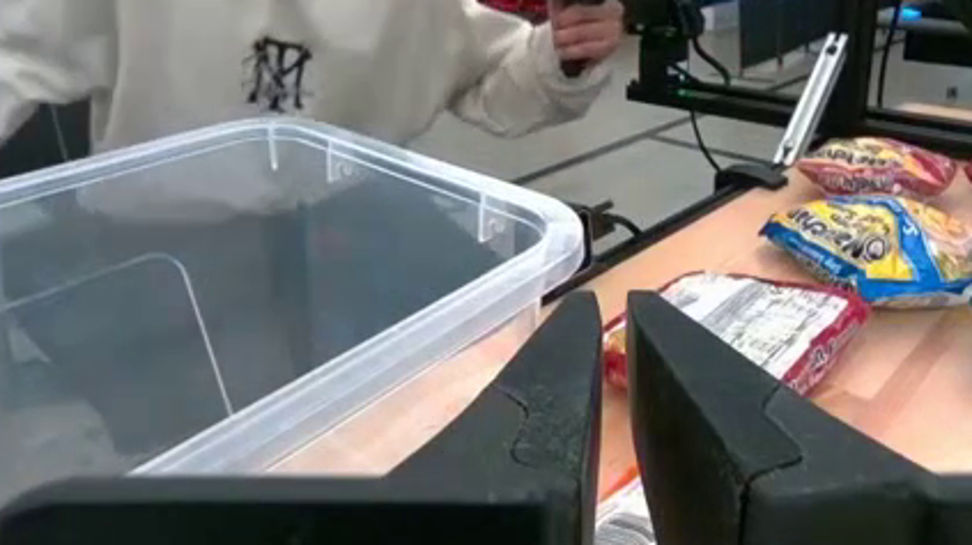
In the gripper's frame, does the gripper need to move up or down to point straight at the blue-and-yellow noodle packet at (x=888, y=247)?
down
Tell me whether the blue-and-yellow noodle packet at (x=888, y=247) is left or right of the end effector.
right
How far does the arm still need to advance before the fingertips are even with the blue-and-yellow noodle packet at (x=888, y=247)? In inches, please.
12.5 in
